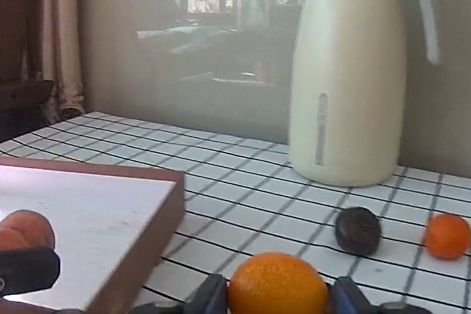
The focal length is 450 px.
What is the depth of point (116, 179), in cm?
41.1
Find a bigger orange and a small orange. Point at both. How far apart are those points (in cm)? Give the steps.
Bigger orange: at (277, 293), depth ~ 13.3 cm
Small orange: at (447, 239), depth ~ 35.3 cm
Offset across the image ~ 13.9 cm
Depth offset = 35.3 - 13.3 = 22.0 cm
Straight-line distance = sqrt(offset across the image**2 + depth offset**2) = sqrt(13.9**2 + 22.0**2) = 26.0 cm
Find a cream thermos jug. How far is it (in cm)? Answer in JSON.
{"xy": [347, 101], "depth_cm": 46.3}
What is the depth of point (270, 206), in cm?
45.3
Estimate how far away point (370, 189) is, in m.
0.500
